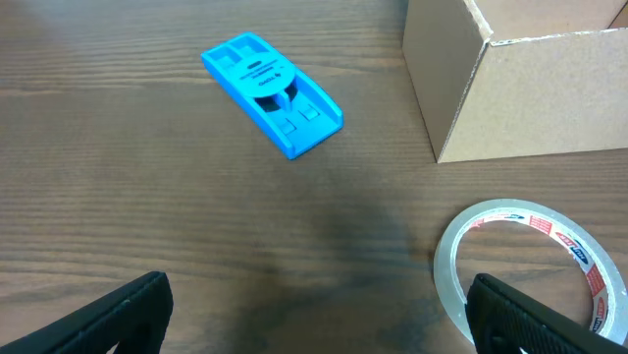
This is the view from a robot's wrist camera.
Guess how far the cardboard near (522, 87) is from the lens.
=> roughly 16.9 centimetres
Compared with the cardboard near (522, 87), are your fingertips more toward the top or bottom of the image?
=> bottom
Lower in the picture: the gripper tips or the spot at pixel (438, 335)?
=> the spot at pixel (438, 335)
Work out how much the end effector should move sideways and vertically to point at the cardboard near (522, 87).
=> right by 11.1 centimetres, up by 4.1 centimetres
